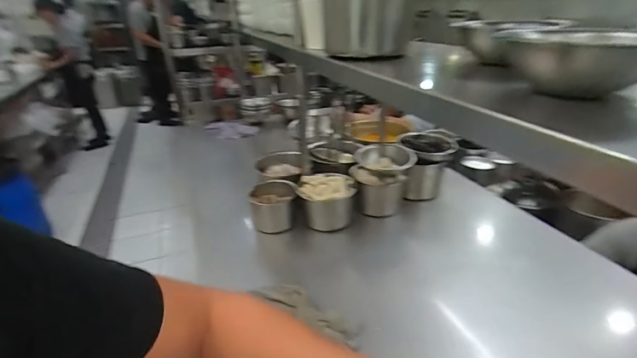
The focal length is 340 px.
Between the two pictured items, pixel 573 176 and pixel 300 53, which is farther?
pixel 573 176

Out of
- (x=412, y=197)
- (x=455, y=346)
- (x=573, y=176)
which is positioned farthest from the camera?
(x=573, y=176)

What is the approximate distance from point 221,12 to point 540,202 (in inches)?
78.77

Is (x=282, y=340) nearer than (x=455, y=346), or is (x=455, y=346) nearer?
(x=282, y=340)

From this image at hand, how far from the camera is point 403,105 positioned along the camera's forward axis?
5.804 ft

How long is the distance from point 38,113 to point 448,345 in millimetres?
2710

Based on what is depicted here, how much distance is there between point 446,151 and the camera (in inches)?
39.81

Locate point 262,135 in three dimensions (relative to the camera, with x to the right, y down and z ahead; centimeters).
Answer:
(-25.1, -19.4, 153.3)

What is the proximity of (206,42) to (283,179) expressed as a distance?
3.735 feet

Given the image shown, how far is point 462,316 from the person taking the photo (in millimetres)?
843

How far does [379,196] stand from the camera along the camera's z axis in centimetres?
100.1

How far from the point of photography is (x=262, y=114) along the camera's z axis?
5.270ft

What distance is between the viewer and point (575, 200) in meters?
1.609

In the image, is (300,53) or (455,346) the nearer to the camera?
(300,53)

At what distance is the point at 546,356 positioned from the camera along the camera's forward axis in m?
0.795

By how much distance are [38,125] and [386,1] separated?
2608 millimetres

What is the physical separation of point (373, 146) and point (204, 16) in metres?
1.652

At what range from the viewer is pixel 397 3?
2.091 feet

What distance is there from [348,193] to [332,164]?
0.511 feet

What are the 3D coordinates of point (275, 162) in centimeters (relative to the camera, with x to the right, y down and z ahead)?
(-14.1, -5.3, 112.8)

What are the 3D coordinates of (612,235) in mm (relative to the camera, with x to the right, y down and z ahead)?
(939, 179, 1095)

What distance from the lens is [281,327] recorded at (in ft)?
1.063

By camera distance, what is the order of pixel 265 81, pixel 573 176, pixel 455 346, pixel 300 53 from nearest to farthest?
1. pixel 300 53
2. pixel 455 346
3. pixel 573 176
4. pixel 265 81
